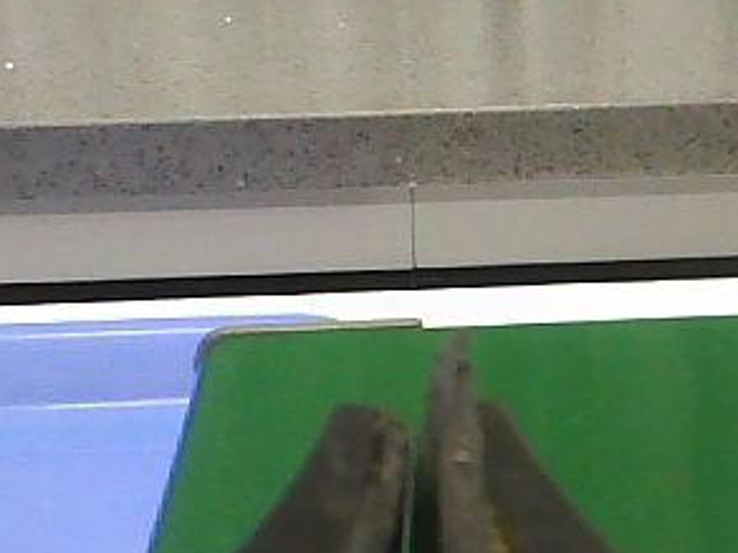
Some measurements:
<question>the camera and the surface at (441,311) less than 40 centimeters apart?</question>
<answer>no</answer>
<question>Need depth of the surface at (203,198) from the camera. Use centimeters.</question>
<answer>I'd estimate 61.5 centimeters.</answer>
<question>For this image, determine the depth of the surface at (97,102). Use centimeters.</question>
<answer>About 62.9 centimeters from the camera.</answer>
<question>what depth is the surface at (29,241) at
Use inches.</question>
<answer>I'd say 24.8 inches.</answer>
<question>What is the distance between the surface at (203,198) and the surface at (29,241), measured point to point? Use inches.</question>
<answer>That's roughly 3.6 inches.</answer>
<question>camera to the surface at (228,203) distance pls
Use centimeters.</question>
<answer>Around 61.7 centimeters.</answer>
